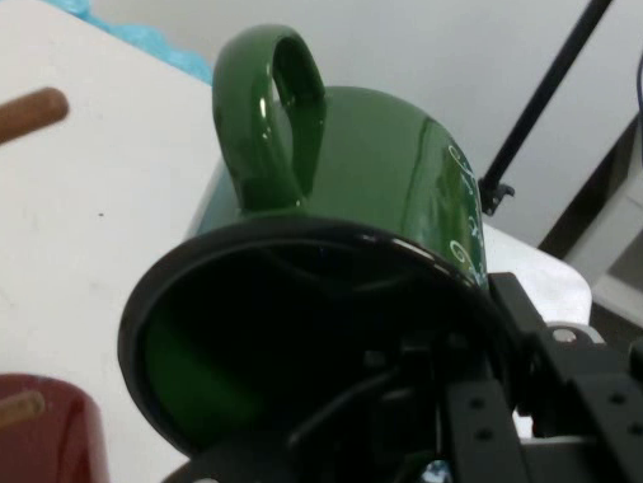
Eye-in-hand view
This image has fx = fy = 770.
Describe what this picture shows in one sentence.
A shiny green mug with a dark rim is seen up close beside a black gripper, above a white surface with a dark red object and brown rod-like pieces at the left.

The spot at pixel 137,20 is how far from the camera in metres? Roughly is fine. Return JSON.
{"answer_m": 1.08}

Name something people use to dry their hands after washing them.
A towel

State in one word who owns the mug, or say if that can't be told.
Unknown

